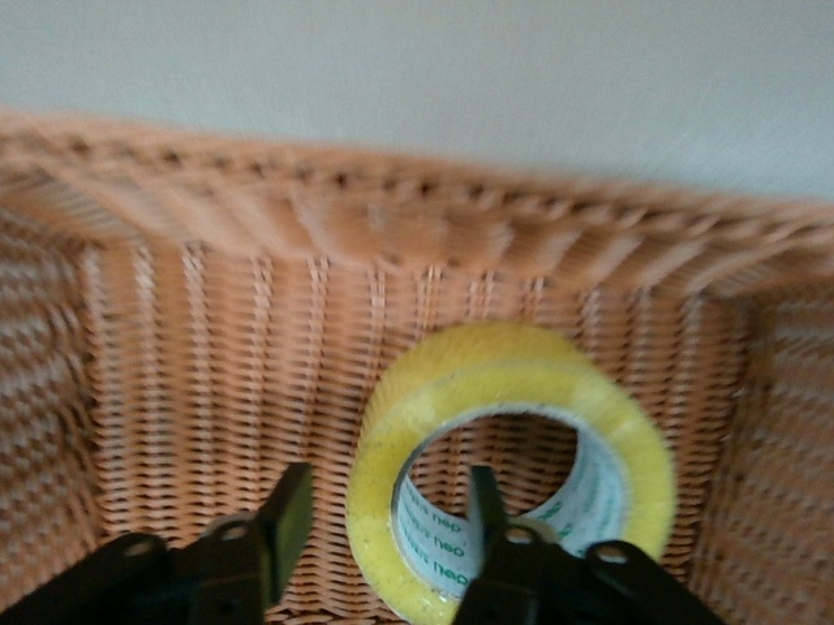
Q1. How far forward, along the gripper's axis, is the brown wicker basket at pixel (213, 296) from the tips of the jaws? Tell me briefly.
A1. The brown wicker basket: 1.8 inches.

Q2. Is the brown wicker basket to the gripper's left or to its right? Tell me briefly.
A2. My answer: left.

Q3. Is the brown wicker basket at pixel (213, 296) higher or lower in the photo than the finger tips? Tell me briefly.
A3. In the photo, the brown wicker basket at pixel (213, 296) appears higher than the finger tips.

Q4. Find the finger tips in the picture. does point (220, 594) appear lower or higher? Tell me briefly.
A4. Point (220, 594) is lower in the picture.

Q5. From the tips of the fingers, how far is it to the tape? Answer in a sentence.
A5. I'd put it at 2.1 inches.

